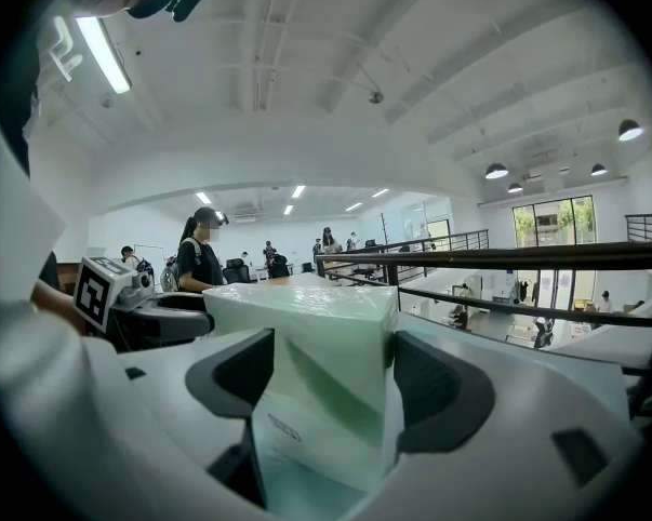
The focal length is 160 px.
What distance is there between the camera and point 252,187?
2.131 metres

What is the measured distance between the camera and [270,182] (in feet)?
6.906

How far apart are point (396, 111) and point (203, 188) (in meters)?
3.821

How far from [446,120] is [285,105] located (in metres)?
3.524

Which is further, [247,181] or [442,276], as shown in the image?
[442,276]

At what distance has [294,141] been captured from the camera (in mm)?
2154

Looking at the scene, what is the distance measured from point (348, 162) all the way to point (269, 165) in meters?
1.366

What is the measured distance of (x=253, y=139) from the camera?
192.3 cm

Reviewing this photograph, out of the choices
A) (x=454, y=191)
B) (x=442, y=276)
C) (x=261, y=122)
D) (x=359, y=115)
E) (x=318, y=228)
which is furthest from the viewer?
(x=318, y=228)

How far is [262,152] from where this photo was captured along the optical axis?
199.4 cm

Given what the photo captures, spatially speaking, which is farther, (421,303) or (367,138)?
(421,303)

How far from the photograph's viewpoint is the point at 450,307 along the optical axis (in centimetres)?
358.7

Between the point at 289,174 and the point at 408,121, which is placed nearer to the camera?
the point at 289,174

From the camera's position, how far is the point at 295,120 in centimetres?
211.7

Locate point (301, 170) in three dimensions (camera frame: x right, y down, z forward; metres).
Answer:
(-0.389, -1.368, 2.235)

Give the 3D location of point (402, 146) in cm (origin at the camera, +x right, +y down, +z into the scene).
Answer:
(179.0, -267.5, 304.5)

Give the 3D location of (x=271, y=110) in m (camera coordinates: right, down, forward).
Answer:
(-0.910, -2.403, 1.952)

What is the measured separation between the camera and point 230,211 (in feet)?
17.334

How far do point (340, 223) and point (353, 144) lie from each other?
354.3 cm

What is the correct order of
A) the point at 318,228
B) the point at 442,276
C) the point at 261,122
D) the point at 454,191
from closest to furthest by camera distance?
the point at 261,122 < the point at 442,276 < the point at 454,191 < the point at 318,228

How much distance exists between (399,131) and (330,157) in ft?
7.388

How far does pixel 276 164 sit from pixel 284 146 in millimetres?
359

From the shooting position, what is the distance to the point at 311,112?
2199 millimetres
